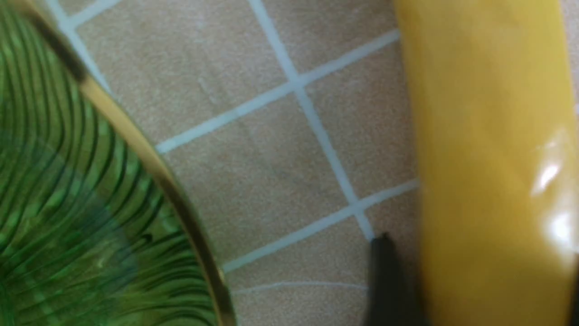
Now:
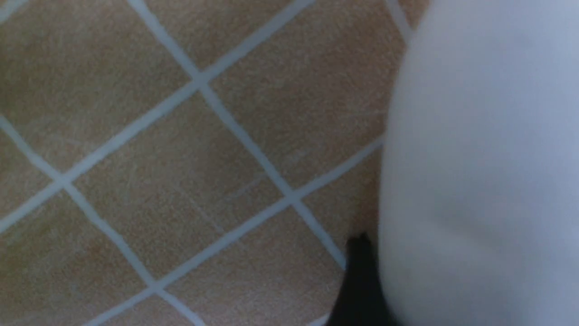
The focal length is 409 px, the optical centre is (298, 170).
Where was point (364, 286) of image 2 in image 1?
on the gripper
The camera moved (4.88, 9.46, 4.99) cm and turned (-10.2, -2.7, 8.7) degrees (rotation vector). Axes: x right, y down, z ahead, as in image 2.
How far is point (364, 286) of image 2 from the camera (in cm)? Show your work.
Same point in image 1: it moves with the camera, so can't triangulate
Depth ≈ 9.3 cm
